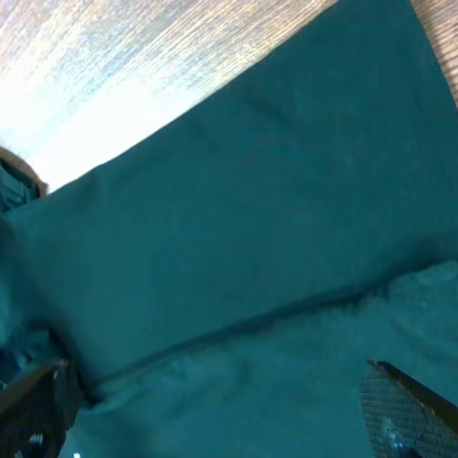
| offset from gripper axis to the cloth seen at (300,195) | Right 5.2 cm; down 2.1 cm |
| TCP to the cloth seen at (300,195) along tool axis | 18.2 cm |
